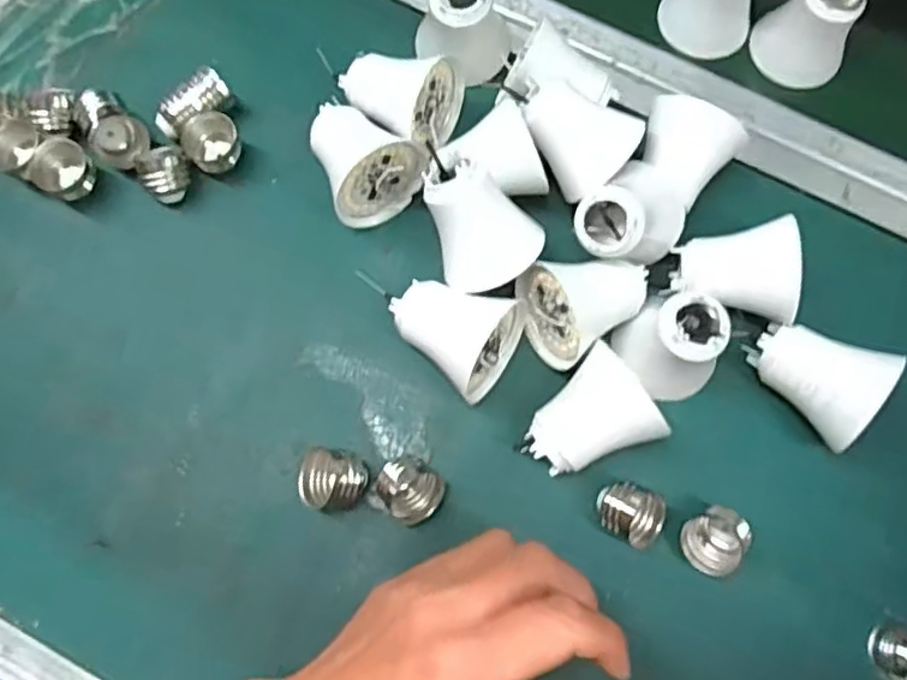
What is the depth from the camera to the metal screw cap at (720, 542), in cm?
32.5
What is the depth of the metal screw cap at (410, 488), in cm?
32.4
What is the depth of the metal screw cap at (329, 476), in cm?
32.3
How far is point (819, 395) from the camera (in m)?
0.310
